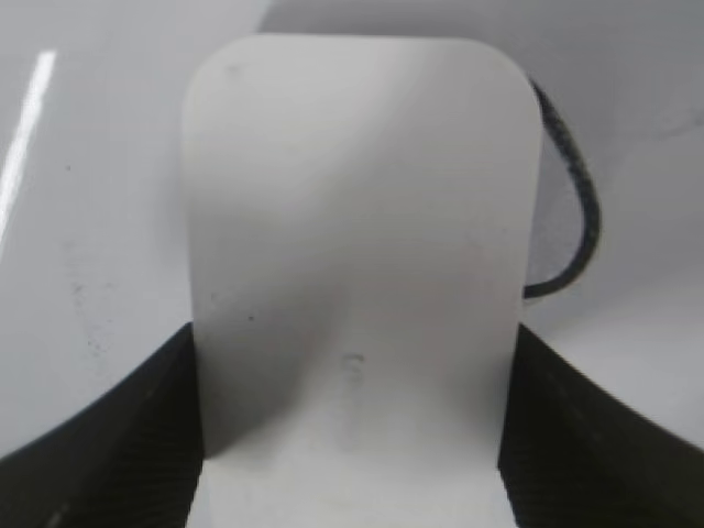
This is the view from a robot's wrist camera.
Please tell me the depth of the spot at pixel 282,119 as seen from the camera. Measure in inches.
3.6 inches

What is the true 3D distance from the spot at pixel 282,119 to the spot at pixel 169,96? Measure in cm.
5.8 centimetres

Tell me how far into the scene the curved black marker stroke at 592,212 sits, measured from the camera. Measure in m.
0.132 metres

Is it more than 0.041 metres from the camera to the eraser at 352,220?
Yes

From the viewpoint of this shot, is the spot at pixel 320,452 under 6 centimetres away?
No

